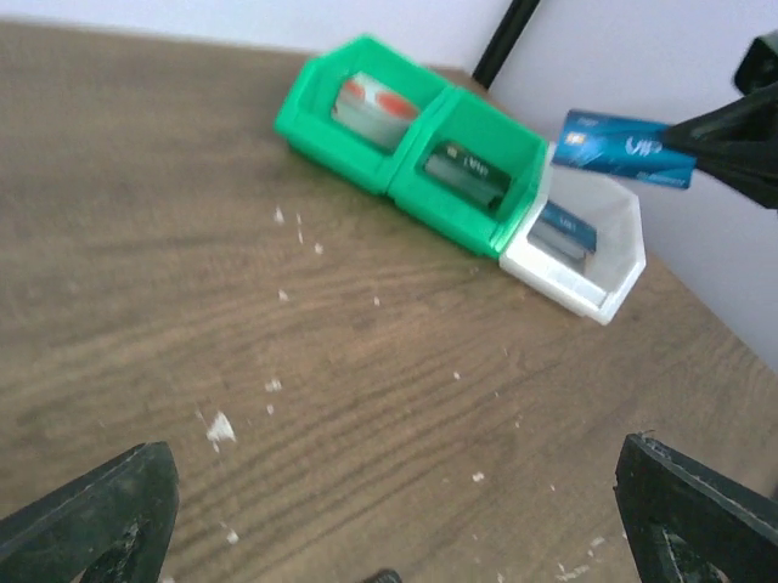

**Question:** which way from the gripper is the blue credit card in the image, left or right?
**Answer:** Right

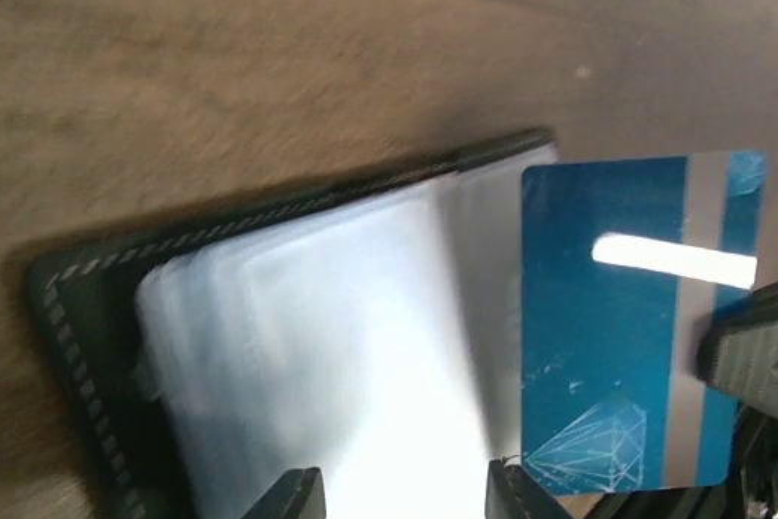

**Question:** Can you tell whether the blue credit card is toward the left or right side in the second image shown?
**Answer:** Right

